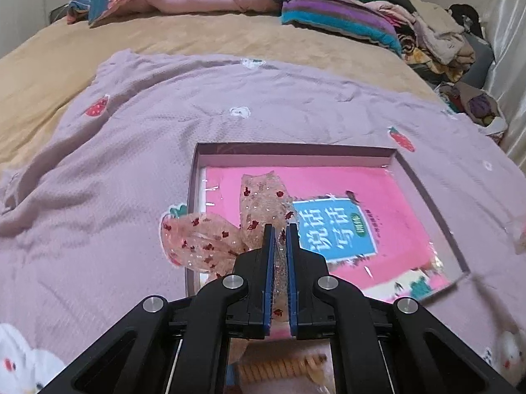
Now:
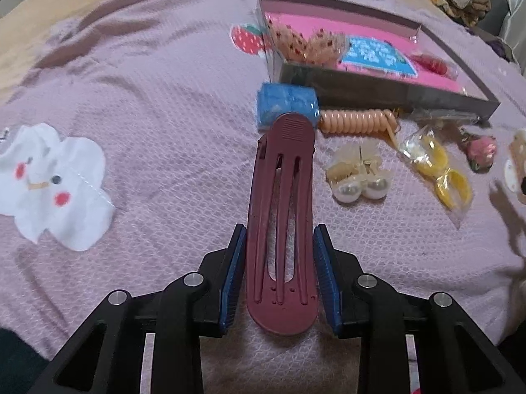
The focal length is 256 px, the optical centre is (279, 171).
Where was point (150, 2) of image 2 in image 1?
[84, 158]
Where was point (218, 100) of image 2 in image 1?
hidden
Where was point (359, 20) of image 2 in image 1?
[320, 162]
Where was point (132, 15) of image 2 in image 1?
[65, 185]
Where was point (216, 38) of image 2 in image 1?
[145, 236]
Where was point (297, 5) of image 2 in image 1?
[244, 157]
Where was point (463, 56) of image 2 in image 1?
[443, 170]
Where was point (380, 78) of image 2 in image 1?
hidden
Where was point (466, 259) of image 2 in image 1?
out of view
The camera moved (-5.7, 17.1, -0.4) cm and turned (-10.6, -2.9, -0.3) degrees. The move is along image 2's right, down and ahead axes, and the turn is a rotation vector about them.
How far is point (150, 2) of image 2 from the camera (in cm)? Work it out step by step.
In image 1: (84, 158)
Lens distortion: too large to triangulate
Depth: about 26.4 cm
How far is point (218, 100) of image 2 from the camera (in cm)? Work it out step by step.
In image 1: hidden, so can't triangulate
Depth: about 19.4 cm
